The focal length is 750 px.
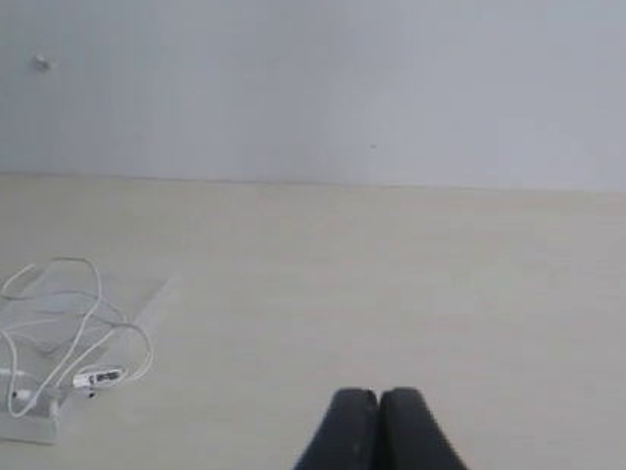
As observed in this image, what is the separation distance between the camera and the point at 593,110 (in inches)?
26.33

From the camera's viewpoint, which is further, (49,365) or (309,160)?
(309,160)

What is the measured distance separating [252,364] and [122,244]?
0.224 metres

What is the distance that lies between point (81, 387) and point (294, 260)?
202mm

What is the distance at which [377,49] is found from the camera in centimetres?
68.7

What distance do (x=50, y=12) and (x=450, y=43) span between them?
384mm

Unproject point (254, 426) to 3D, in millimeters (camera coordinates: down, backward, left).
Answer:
(118, -466, 36)

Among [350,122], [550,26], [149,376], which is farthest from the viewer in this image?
[350,122]

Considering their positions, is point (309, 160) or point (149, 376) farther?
point (309, 160)

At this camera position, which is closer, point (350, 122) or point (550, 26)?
point (550, 26)

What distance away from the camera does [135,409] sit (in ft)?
1.606

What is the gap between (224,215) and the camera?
2.374 ft

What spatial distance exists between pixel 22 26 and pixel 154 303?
346 millimetres

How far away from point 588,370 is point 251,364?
227 millimetres

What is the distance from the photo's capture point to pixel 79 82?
780 millimetres

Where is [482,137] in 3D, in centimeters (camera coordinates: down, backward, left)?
(-9.3, -70.8, -16.2)

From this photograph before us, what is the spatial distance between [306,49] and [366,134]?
100mm

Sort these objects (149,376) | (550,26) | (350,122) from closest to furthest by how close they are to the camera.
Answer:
1. (149,376)
2. (550,26)
3. (350,122)

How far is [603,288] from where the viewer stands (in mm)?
568

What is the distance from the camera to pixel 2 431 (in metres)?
0.484

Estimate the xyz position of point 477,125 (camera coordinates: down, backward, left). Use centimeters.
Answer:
(-10.4, -70.2, -15.7)

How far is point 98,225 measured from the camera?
0.721m

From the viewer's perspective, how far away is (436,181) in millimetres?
743
